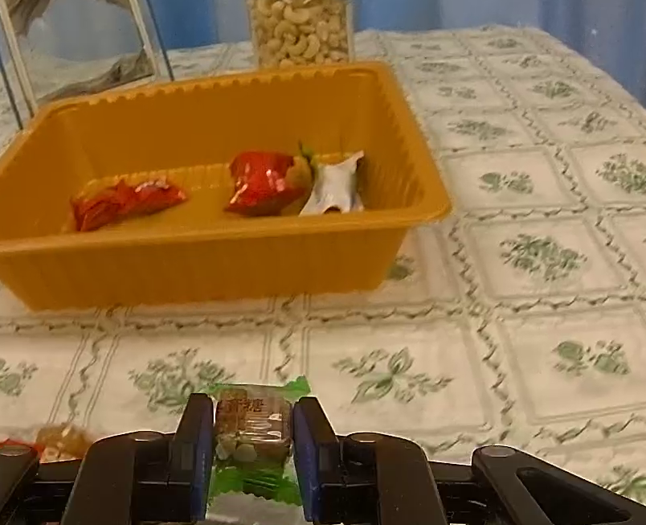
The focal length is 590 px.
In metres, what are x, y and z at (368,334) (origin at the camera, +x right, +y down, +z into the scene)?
(0.023, 0.036, 0.303)

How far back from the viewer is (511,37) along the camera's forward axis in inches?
28.38

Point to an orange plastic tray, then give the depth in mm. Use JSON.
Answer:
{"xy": [174, 266], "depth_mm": 300}

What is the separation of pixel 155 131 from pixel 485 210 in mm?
252

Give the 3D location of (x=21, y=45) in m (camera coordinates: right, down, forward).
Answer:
(-0.285, -0.212, 0.500)

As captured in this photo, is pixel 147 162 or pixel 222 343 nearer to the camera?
pixel 222 343

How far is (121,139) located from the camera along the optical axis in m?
0.446

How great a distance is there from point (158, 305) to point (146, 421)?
3.34 inches

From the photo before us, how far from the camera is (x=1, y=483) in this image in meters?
0.072

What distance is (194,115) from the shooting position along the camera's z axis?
441mm

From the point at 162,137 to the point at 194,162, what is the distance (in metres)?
0.032

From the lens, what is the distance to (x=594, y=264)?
335 mm

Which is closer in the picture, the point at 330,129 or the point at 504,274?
the point at 504,274

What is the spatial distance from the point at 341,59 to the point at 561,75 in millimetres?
242

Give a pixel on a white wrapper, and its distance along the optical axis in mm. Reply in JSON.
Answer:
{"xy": [335, 186], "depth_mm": 376}

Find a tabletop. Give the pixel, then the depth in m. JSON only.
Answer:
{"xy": [616, 274], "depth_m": 0.325}

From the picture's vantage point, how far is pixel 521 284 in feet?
1.069

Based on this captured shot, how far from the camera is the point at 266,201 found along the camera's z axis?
0.374 m

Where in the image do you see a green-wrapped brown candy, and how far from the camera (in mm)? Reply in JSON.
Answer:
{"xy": [252, 423], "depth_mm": 126}

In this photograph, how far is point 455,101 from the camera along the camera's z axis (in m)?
0.539

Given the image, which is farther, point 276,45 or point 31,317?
point 276,45
